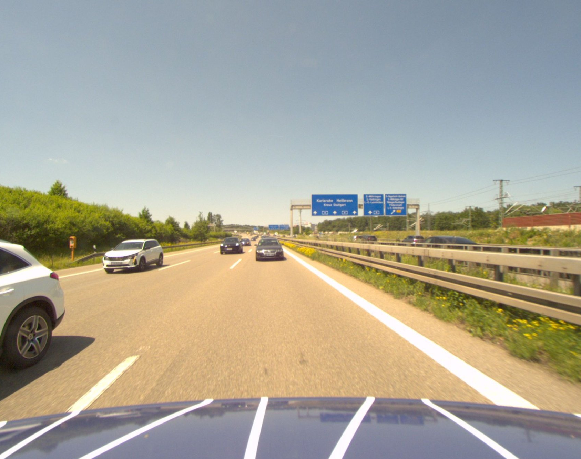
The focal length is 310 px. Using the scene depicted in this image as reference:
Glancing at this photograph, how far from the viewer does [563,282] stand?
4104mm

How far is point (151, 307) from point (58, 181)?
4998cm

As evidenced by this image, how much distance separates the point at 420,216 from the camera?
2469 inches

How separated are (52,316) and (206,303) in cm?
395

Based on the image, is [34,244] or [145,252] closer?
[145,252]

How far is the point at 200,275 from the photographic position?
13793 millimetres

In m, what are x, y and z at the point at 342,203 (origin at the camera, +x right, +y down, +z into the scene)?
(9.66, -4.85, 61.17)

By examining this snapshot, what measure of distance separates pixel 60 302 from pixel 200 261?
17.8m

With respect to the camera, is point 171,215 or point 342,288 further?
point 171,215

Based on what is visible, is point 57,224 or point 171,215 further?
point 171,215

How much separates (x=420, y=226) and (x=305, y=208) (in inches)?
881

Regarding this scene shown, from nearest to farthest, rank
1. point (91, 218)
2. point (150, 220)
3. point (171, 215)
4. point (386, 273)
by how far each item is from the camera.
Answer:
point (386, 273) < point (91, 218) < point (150, 220) < point (171, 215)

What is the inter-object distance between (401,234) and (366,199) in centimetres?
2171

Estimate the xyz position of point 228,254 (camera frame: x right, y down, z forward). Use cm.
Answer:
(-593, 240, 2935)

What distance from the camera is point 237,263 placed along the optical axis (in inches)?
749

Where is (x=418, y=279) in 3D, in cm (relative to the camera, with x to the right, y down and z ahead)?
(291, 117, 741)

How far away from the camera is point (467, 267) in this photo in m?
5.95

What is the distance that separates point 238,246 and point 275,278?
56.9 feet

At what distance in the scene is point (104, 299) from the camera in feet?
28.3

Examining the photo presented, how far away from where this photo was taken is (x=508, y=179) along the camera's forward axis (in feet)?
222

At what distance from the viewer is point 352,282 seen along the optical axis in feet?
35.6

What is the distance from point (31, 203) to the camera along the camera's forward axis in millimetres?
31026

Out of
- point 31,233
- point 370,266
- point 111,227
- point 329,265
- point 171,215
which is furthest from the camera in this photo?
point 171,215
